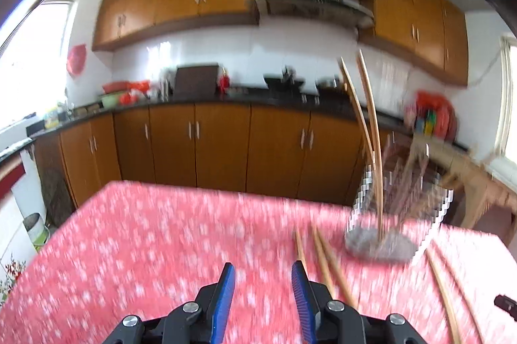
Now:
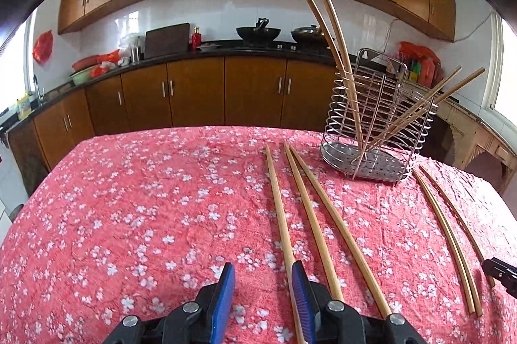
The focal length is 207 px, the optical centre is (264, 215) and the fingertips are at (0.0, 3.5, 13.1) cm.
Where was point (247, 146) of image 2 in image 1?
[279, 227]
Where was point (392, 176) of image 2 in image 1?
[405, 255]
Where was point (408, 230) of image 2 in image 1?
[412, 309]
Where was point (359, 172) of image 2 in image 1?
[376, 258]
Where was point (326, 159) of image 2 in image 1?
[348, 243]
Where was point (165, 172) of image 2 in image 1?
[203, 245]
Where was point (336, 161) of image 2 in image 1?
[357, 245]
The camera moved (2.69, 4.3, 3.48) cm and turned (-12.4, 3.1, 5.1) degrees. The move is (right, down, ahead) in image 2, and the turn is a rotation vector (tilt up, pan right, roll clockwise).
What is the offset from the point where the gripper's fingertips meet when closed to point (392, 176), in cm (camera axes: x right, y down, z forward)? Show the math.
Match in image 1: (405, 255)
Lens distortion: too large to triangulate
Depth by eye ≈ 24.6 cm
Right of the camera ≈ 18.0 cm
Down from the camera ≈ -5.5 cm
From the fingertips = (right, down, depth) - fingertips = (18.0, -5.5, 24.6) - (0.0, 3.5, 13.1) = (18.0, -9.0, 11.5) cm
Would closing now pinch that exact spot? no
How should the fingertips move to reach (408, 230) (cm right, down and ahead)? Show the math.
Match in image 1: (412, 309)
Lens distortion: too large to triangulate
Depth by eye ≈ 18.7 cm
Right of the camera ≈ 15.8 cm
Down from the camera ≈ 1.6 cm
From the fingertips = (right, down, depth) - fingertips = (15.8, 1.6, 18.7) - (0.0, 3.5, 13.1) = (15.8, -1.9, 5.6) cm
Would closing now pinch that exact spot? no
